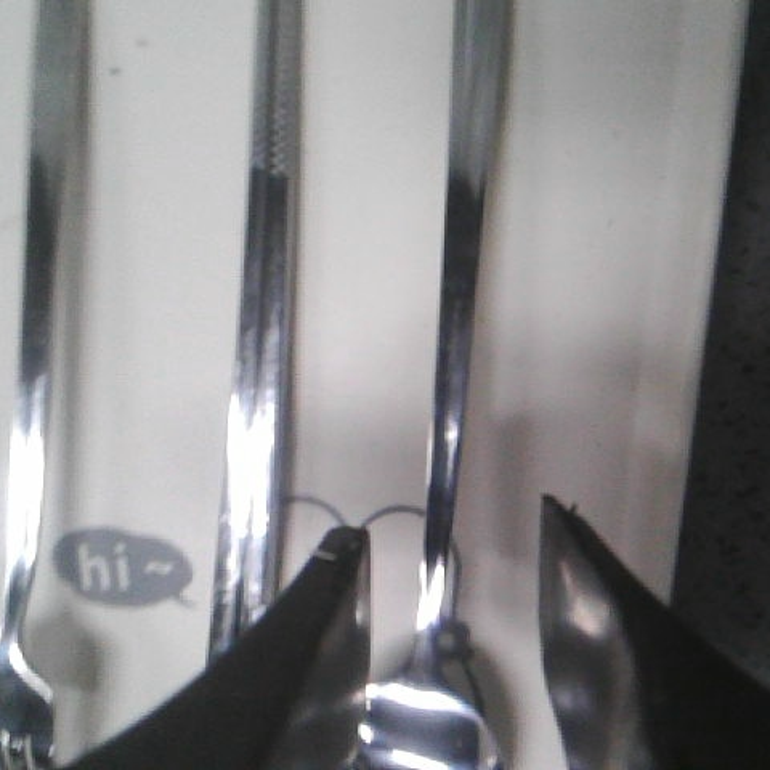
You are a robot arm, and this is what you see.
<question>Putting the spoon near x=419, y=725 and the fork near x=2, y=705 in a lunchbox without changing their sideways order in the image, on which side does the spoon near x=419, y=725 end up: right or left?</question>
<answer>Right</answer>
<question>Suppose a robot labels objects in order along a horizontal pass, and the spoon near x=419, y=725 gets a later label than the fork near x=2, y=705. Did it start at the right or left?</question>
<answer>Left</answer>
